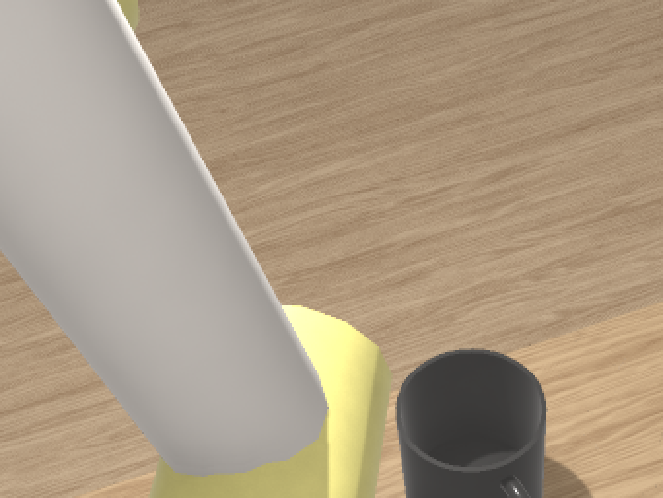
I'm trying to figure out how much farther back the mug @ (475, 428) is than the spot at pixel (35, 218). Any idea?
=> 346 millimetres farther.
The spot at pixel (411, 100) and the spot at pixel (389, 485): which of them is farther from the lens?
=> Looks like the spot at pixel (411, 100).
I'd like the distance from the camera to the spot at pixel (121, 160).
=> I'd say 366 millimetres.
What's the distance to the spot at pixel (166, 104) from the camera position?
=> The depth is 391 millimetres.
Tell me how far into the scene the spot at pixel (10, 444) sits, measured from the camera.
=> Somewhere near 1521 millimetres.
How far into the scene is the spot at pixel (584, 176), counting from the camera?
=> I'd estimate 1750 millimetres.
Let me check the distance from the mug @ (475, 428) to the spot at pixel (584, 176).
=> It's about 1107 millimetres.
